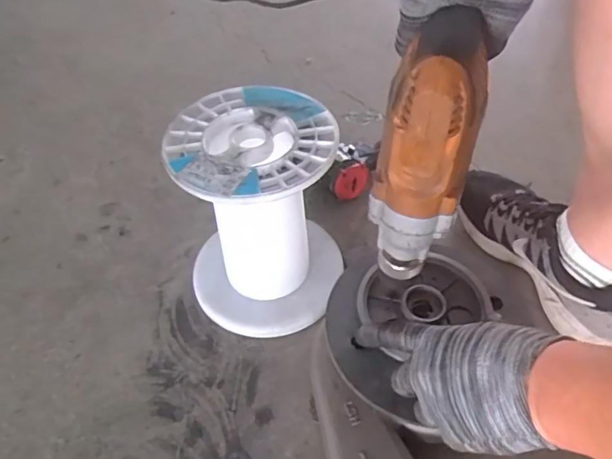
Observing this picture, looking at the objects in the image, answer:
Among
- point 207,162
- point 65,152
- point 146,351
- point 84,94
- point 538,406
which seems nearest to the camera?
point 538,406

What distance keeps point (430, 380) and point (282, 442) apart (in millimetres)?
216

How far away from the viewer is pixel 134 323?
632 mm

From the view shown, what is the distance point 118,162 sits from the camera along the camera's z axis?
0.834 m

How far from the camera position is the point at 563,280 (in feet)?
1.824

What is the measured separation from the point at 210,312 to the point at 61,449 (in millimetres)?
211

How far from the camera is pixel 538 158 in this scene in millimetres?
879

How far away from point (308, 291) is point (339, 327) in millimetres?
148

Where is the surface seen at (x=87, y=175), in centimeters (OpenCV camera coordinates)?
(-34.9, -8.6, 81.7)

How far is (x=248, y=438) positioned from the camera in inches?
21.09

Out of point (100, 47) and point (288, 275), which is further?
point (100, 47)

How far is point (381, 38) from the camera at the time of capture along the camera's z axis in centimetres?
104.6

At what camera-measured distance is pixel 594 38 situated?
39.1cm

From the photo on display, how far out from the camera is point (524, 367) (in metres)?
0.335

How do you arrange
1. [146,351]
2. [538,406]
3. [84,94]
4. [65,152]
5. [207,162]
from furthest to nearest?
[84,94], [65,152], [146,351], [207,162], [538,406]

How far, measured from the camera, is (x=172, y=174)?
0.472m

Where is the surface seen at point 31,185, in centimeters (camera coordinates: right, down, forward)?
(-44.1, -7.1, 82.0)

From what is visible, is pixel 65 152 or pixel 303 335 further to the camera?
pixel 65 152

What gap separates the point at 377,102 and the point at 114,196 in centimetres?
47.7

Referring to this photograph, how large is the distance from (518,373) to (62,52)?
1086mm

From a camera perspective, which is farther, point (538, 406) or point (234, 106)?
point (234, 106)

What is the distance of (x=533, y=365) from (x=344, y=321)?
0.197 m

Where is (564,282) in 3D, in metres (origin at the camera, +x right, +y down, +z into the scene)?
(0.281, 0.057, 0.555)
